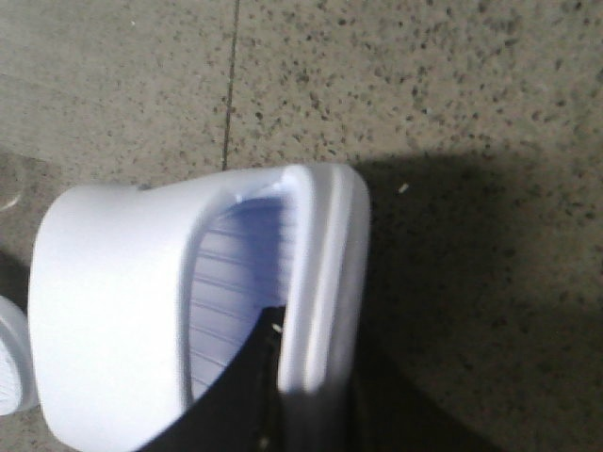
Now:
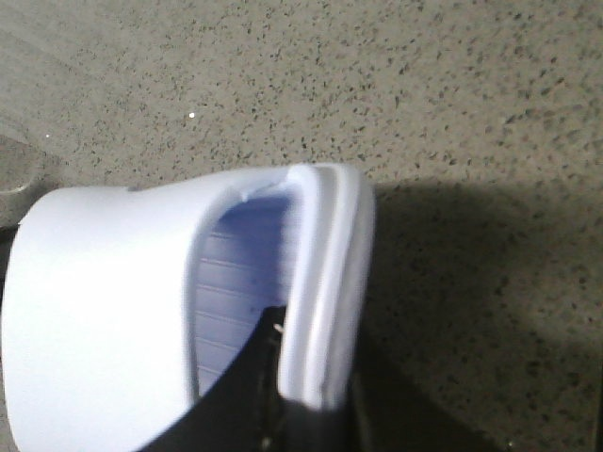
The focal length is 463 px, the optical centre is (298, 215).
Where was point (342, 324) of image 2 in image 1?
moved
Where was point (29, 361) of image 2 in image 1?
out of view
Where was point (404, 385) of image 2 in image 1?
on the gripper
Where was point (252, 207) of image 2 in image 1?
moved
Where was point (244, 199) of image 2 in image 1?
moved
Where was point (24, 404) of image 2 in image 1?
out of view
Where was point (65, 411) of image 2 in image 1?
out of view
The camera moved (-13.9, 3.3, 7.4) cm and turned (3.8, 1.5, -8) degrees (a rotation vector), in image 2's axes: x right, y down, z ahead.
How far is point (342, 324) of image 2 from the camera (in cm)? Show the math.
Match in image 1: it moved, so can't triangulate
Depth by eye ≈ 8.8 cm
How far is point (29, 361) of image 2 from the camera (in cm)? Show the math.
Match in image 1: out of view, so can't triangulate
Depth by eye ≈ 14.6 cm
